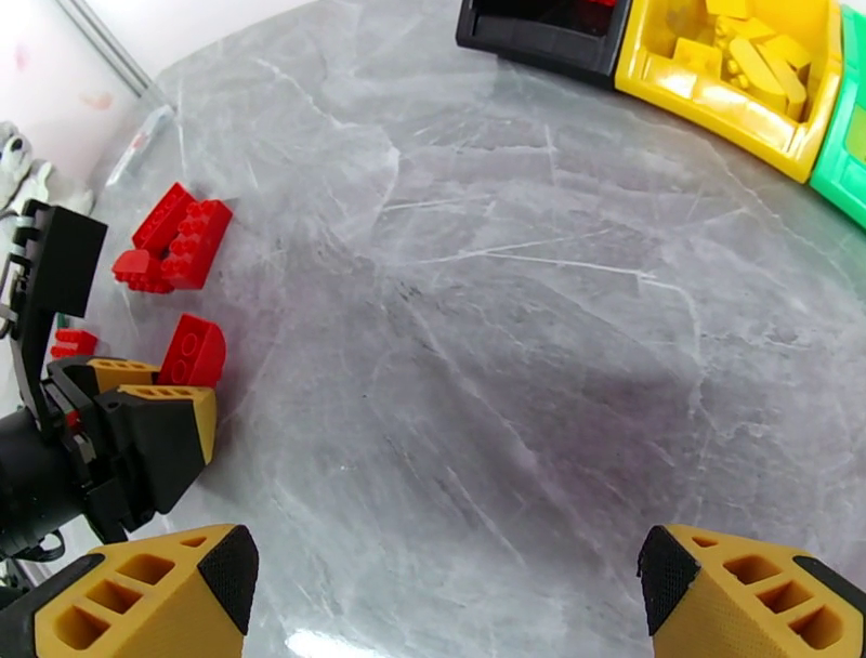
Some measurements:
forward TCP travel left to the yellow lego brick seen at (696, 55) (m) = 0.21
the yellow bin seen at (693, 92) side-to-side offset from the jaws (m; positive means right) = 0.13
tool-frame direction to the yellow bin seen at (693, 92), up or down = up
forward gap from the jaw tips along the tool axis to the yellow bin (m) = 0.16
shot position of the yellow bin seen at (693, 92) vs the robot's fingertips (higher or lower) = higher
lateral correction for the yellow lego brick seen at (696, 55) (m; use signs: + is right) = 0.16
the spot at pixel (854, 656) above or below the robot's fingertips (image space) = below
